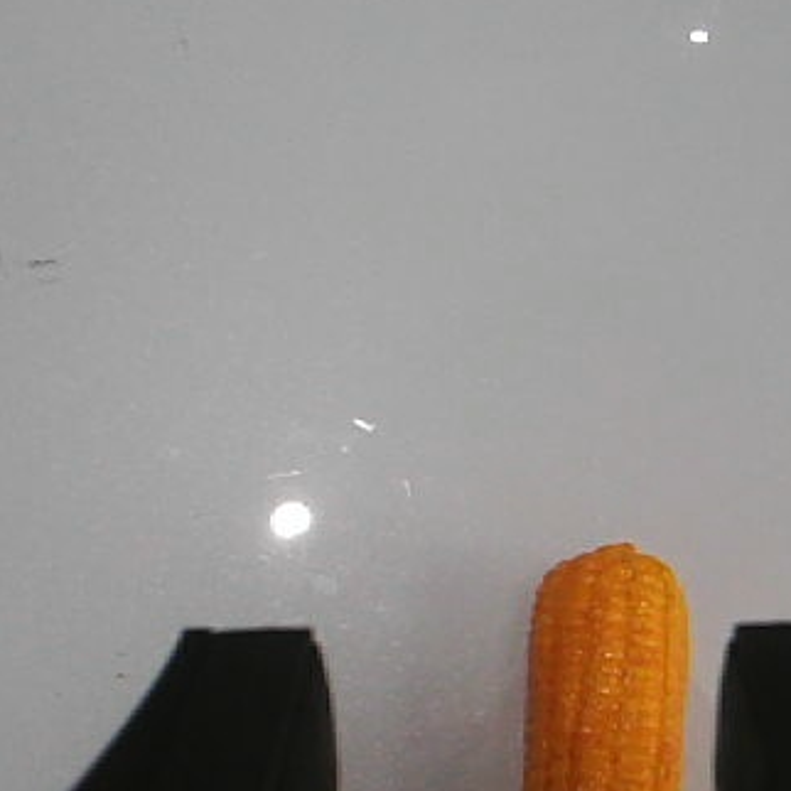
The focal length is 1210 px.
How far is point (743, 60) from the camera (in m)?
0.522
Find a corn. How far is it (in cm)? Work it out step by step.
Location: (610, 627)
Opposite edges: (523, 773), (678, 781)
Apparent span = √((678 − 523)² + (781 − 773)²) = 155 px
True span ≈ 3.8 cm
Depth = focal length × true span / apparent span = 1210 × 3.8 / 155 = 29.7 cm
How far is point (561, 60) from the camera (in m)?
0.525
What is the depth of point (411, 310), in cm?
44.2
